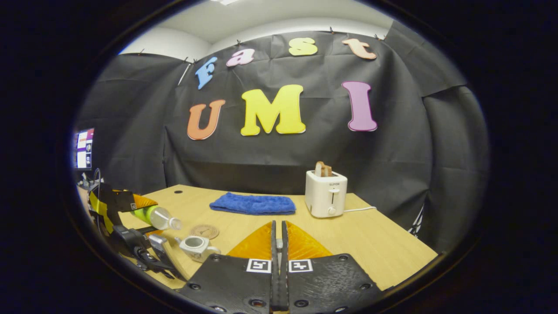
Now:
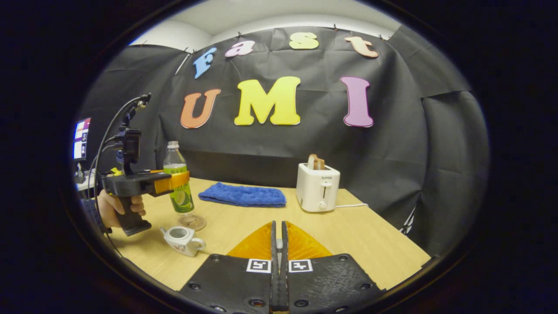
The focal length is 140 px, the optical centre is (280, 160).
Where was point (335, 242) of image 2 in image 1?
[345, 245]
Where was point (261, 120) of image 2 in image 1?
[267, 130]
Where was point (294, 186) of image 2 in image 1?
[302, 193]
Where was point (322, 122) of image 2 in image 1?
[327, 129]
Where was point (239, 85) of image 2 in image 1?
[243, 95]
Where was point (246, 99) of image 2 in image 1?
[251, 109]
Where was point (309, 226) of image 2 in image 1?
[318, 230]
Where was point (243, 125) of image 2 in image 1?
[250, 136]
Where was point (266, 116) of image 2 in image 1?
[271, 126]
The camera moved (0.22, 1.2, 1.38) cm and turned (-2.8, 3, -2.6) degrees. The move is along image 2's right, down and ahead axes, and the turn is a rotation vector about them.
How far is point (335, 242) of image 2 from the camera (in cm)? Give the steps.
In image 1: (345, 245)
Lens distortion: too large to triangulate
Estimated depth: about 26.8 cm
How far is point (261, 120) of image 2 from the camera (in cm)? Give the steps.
In image 1: (267, 130)
Lens distortion: too large to triangulate
Estimated depth: about 68.4 cm
